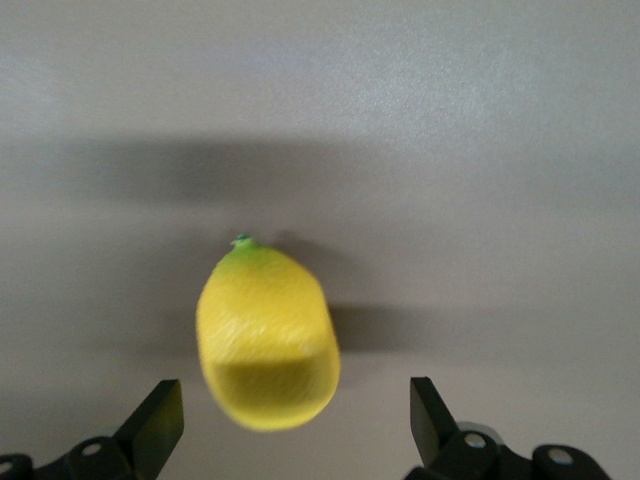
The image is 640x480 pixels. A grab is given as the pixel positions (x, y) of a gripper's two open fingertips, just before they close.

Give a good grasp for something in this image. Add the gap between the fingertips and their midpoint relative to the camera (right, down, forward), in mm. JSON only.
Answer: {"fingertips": [[187, 332], [357, 316]], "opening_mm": 81, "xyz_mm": [-24, 39, 182]}

